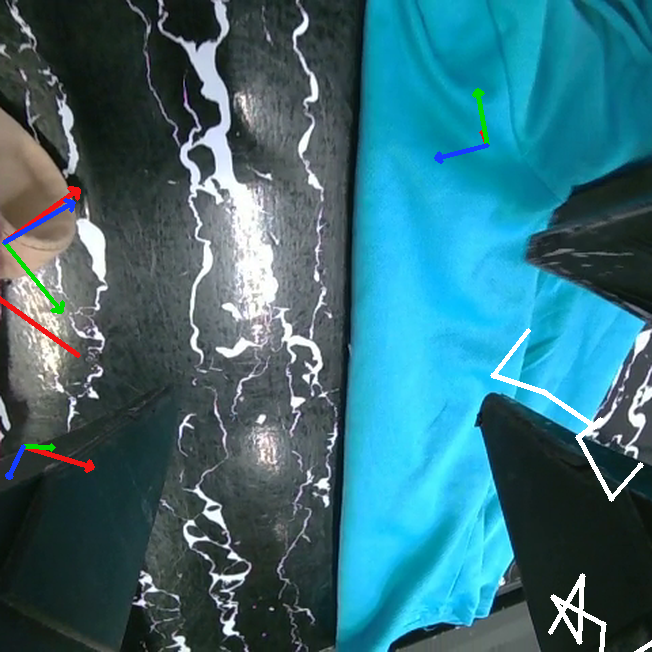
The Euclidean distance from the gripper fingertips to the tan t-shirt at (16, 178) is 130 mm.
